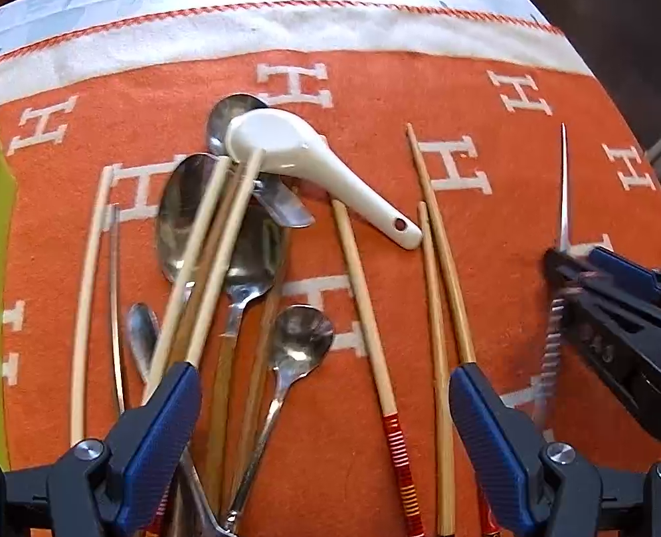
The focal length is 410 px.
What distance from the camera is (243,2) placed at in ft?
0.934

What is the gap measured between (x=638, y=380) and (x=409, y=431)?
0.100 meters

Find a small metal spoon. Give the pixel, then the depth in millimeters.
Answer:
(299, 339), 169 millimeters

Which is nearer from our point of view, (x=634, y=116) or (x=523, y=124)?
(x=523, y=124)

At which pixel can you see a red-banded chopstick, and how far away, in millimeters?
(389, 392), 168 millimeters

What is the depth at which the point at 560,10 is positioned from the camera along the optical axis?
66.5 centimetres

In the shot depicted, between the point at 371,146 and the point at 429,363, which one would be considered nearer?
the point at 429,363

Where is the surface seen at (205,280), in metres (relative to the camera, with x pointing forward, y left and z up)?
(0.165, 0.052, -0.005)

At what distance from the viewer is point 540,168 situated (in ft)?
0.782

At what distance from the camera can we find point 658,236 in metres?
0.233

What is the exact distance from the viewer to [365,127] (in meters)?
0.232

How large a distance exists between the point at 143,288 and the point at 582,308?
184mm

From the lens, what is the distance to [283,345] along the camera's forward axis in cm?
16.9

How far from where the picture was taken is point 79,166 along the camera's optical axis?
20.2cm

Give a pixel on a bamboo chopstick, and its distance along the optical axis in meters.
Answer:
[446, 266], 0.196 meters

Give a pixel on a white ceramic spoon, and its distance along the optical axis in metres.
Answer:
(303, 153), 0.195 metres

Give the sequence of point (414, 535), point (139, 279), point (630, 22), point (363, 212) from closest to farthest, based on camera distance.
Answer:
point (414, 535) → point (139, 279) → point (363, 212) → point (630, 22)

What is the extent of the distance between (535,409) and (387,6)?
1.050 ft

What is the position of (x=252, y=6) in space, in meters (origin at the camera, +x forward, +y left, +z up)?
(0.275, 0.061, 0.210)

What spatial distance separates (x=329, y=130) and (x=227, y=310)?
4.70 inches

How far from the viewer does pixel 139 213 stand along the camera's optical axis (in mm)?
194
